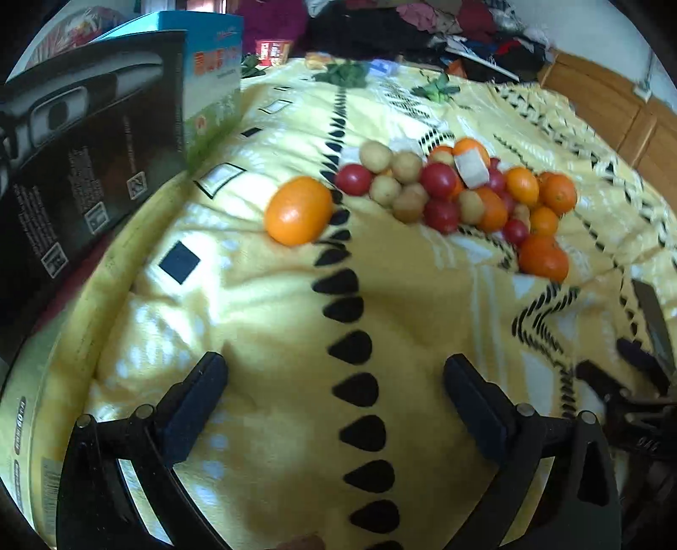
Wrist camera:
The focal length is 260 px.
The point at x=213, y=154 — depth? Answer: 20.3 centimeters
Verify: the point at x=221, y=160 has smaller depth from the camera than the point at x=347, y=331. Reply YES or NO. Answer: NO
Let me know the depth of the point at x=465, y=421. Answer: 7.7 centimeters
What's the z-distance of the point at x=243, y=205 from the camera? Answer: 15.6 centimeters
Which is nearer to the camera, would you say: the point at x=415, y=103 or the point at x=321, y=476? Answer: the point at x=321, y=476
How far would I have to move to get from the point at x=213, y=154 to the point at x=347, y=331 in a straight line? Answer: 20.8 centimeters
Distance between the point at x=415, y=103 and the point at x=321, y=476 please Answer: 56.9 centimeters
